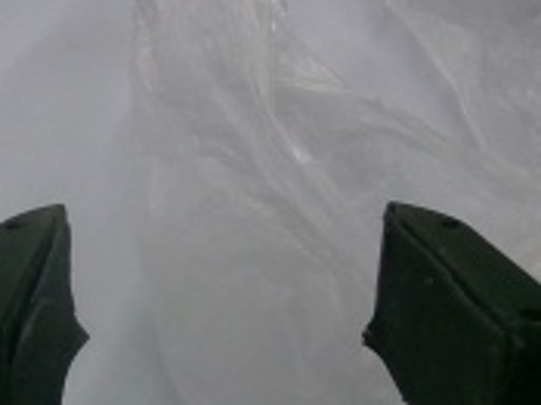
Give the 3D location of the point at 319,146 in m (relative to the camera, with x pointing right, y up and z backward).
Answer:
(0.014, 0.017, -0.207)

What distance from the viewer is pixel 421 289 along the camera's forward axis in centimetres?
9.2

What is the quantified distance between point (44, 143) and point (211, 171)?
0.162ft

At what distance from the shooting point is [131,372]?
0.168m

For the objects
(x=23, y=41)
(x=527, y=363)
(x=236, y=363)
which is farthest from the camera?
(x=23, y=41)

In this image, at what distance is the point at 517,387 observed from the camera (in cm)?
7.5

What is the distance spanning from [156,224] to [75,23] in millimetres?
74

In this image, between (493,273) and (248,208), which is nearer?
(493,273)

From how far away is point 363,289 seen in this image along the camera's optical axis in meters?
0.191

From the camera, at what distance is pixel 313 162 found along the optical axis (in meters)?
0.203

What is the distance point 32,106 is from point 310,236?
0.090m

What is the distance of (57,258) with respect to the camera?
9.0cm

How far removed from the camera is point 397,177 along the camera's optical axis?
210 millimetres

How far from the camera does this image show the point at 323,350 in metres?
0.184

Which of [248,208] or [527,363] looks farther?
[248,208]

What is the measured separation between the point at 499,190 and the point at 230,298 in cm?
9.1

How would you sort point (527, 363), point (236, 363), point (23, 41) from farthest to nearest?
point (23, 41), point (236, 363), point (527, 363)

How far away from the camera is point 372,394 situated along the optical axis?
18.3 centimetres

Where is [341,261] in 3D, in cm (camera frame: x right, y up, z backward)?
(1.9, -1.6, -19.2)

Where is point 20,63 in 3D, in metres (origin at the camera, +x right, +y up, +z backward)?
(-0.077, 0.043, -0.197)

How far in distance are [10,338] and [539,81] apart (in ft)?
0.710

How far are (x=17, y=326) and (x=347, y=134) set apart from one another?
0.502ft
